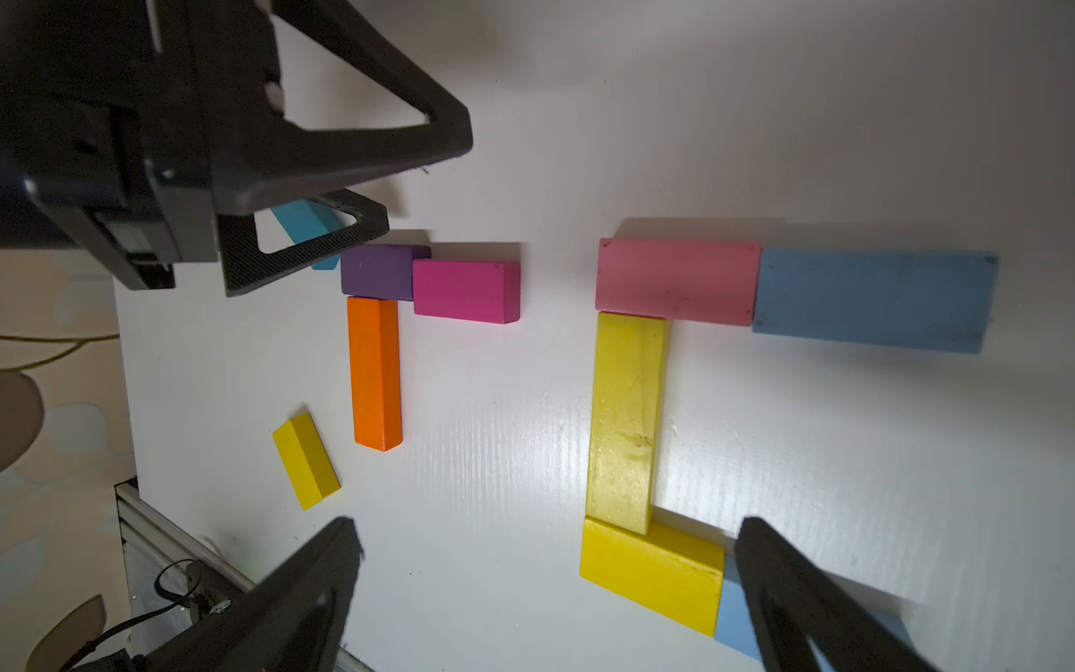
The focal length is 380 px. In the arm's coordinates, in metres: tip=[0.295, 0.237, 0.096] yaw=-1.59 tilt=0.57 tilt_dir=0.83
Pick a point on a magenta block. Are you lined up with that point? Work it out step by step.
Magenta block: at (464, 290)
Where the gripper would land: (617, 441)
Error right in the image ~ -0.075 m
Error up in the image ~ 0.062 m
Image right, in the arm's axes = (cos(yaw), sin(yaw)) = (cos(-1.59), sin(-1.59)) = (-0.019, -1.000)
Image up, in the arm's axes = (-sin(yaw), cos(yaw)) = (1.000, -0.019)
Move = error right * image right + error up * image up = -0.075 * (-0.019, -1.000) + 0.062 * (1.000, -0.019) = (0.063, 0.074) m
New position = tip + move = (0.295, 0.237) + (0.063, 0.074) = (0.358, 0.311) m
Length of the move = sqrt(0.063**2 + 0.074**2) = 0.097 m
Lined up (within 0.02 m)? 0.097 >= 0.02, so no
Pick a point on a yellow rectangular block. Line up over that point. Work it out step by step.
Yellow rectangular block: at (300, 446)
Where the gripper would land: (617, 441)
Error right in the image ~ -0.224 m
Error up in the image ~ -0.040 m
Image right, in the arm's axes = (cos(yaw), sin(yaw)) = (cos(-1.59), sin(-1.59)) = (-0.019, -1.000)
Image up, in the arm's axes = (-sin(yaw), cos(yaw)) = (1.000, -0.019)
Move = error right * image right + error up * image up = -0.224 * (-0.019, -1.000) + (-0.040) * (1.000, -0.019) = (-0.036, 0.225) m
New position = tip + move = (0.295, 0.237) + (-0.036, 0.225) = (0.259, 0.462) m
Length of the move = sqrt((-0.036)**2 + 0.225**2) = 0.228 m
Lined up already (within 0.02 m)? 0.228 >= 0.02, so no
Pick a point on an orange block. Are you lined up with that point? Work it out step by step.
Orange block: at (371, 313)
Where the gripper would land: (617, 441)
Error right in the image ~ -0.146 m
Error up in the image ~ 0.048 m
Image right, in the arm's axes = (cos(yaw), sin(yaw)) = (cos(-1.59), sin(-1.59)) = (-0.019, -1.000)
Image up, in the arm's axes = (-sin(yaw), cos(yaw)) = (1.000, -0.019)
Move = error right * image right + error up * image up = -0.146 * (-0.019, -1.000) + 0.048 * (1.000, -0.019) = (0.051, 0.145) m
New position = tip + move = (0.295, 0.237) + (0.051, 0.145) = (0.346, 0.382) m
Length of the move = sqrt(0.051**2 + 0.145**2) = 0.154 m
Lined up (within 0.02 m)? 0.154 >= 0.02, so no
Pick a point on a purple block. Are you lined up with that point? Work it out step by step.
Purple block: at (375, 267)
Where the gripper would land: (617, 441)
Error right in the image ~ -0.139 m
Error up in the image ~ 0.073 m
Image right, in the arm's axes = (cos(yaw), sin(yaw)) = (cos(-1.59), sin(-1.59)) = (-0.019, -1.000)
Image up, in the arm's axes = (-sin(yaw), cos(yaw)) = (1.000, -0.019)
Move = error right * image right + error up * image up = -0.139 * (-0.019, -1.000) + 0.073 * (1.000, -0.019) = (0.076, 0.138) m
New position = tip + move = (0.295, 0.237) + (0.076, 0.138) = (0.371, 0.375) m
Length of the move = sqrt(0.076**2 + 0.138**2) = 0.158 m
Lined up (within 0.02 m)? 0.158 >= 0.02, so no
